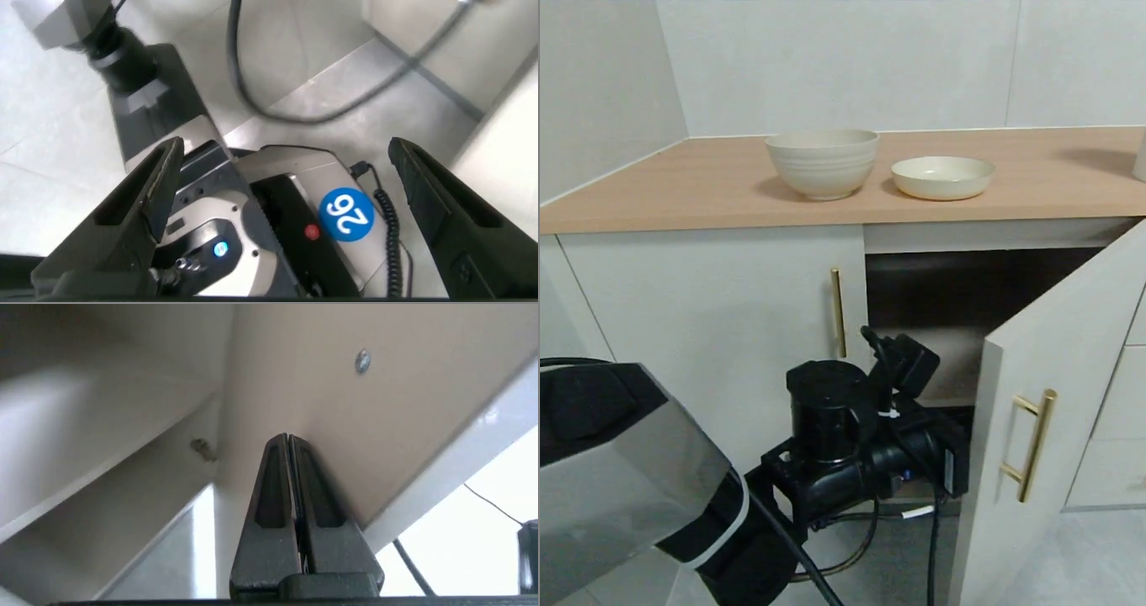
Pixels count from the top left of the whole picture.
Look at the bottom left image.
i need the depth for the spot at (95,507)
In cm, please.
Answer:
54.7cm
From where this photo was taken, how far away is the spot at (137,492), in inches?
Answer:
23.4in
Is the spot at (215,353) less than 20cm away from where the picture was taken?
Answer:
no
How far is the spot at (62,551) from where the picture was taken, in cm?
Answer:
48.6cm
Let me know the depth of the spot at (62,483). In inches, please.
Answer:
12.0in
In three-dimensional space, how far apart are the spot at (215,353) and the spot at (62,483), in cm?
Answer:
28.0cm
